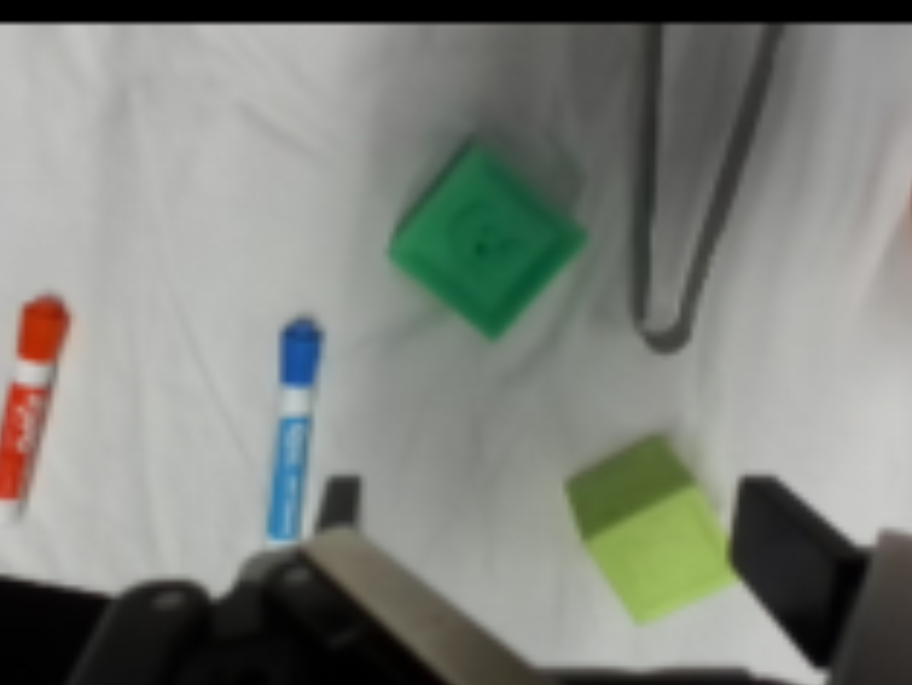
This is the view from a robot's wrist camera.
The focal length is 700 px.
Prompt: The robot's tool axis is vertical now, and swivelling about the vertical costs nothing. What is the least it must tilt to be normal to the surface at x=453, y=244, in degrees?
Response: approximately 8 deg

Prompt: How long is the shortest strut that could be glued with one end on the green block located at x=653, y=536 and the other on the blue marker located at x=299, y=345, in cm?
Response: approximately 13 cm

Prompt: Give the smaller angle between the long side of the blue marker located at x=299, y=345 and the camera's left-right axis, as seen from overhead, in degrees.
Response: approximately 81 deg

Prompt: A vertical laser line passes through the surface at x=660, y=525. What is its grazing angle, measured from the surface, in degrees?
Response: approximately 87 deg

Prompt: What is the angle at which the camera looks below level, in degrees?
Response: approximately 74 deg

